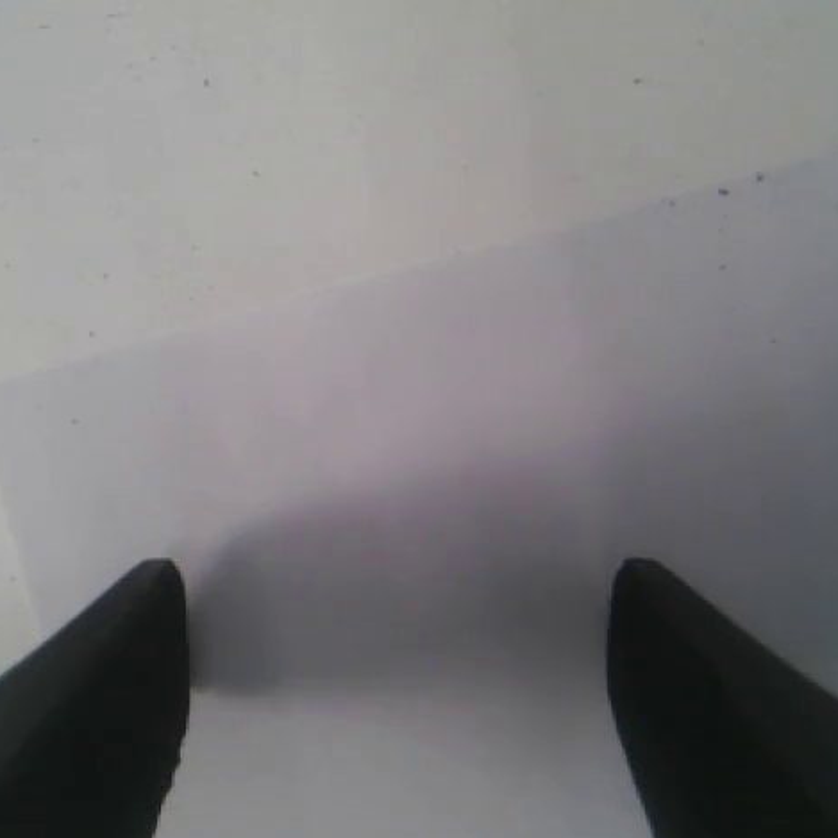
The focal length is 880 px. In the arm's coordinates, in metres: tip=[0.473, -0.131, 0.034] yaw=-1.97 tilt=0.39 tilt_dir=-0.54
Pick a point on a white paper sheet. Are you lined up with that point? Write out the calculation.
White paper sheet: pixel (399, 474)
Going straight down, the gripper lands at: (394, 608)
Offset right in the image ≈ 0.001 m
Offset up in the image ≈ 0.020 m
Image right, in the arm's axes = (cos(yaw), sin(yaw)) = (cos(-1.97), sin(-1.97)) = (-0.389, -0.921)
Image up, in the arm's axes = (-sin(yaw), cos(yaw)) = (0.921, -0.389)
Move = offset right · image right + offset up · image up = 0.001 · (-0.389, -0.921) + 0.020 · (0.921, -0.389) = (0.018, -0.009) m
New position = tip + move = (0.473, -0.131) + (0.018, -0.009) = (0.491, -0.140) m
Length of the move = √(0.018² + (-0.009)²) = 0.02012 m
Lined up (within 0.02 m)? 0.02012 ≥ 0.02, so no
